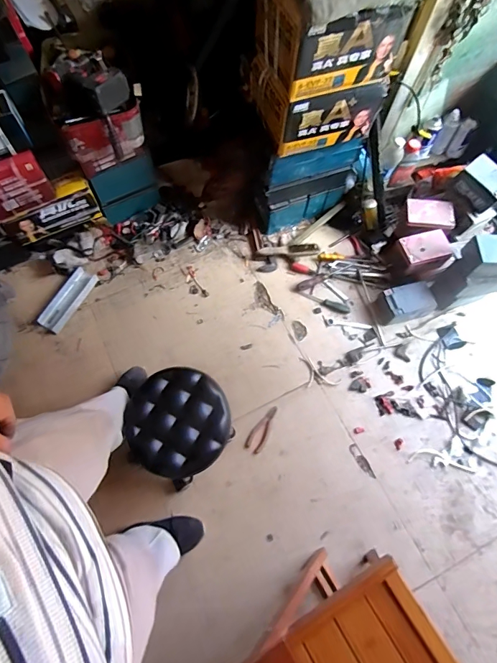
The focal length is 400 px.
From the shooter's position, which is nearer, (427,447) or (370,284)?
(427,447)

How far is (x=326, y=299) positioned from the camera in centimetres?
147.8

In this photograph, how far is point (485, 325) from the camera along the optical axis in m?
1.460

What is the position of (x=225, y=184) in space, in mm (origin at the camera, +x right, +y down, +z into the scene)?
(-93, -581, 1494)

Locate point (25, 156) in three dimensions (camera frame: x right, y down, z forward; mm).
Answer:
(-623, -493, 1016)

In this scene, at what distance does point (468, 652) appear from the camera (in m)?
1.196

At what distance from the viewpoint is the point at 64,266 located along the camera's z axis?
139.8 centimetres

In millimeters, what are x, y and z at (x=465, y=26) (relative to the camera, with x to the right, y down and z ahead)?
(568, -811, 1020)

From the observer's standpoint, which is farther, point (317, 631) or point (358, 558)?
point (358, 558)

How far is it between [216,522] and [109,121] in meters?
1.181

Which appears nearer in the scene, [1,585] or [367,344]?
[1,585]

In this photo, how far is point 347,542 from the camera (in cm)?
124.8

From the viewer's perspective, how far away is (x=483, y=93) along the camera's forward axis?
131.9 cm

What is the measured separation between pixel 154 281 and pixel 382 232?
2.894ft

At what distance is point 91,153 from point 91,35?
1.360ft

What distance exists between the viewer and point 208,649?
3.764 feet

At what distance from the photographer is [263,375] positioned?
1381mm

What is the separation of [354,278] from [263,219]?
41.6 centimetres

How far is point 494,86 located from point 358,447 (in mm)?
1241

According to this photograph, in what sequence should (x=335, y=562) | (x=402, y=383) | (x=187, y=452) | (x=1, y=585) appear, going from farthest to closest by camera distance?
(x=402, y=383) → (x=335, y=562) → (x=187, y=452) → (x=1, y=585)

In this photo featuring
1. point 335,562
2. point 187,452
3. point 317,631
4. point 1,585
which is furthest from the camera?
point 335,562

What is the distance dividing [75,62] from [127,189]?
434mm

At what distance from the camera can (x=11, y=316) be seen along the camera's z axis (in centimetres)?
136.8
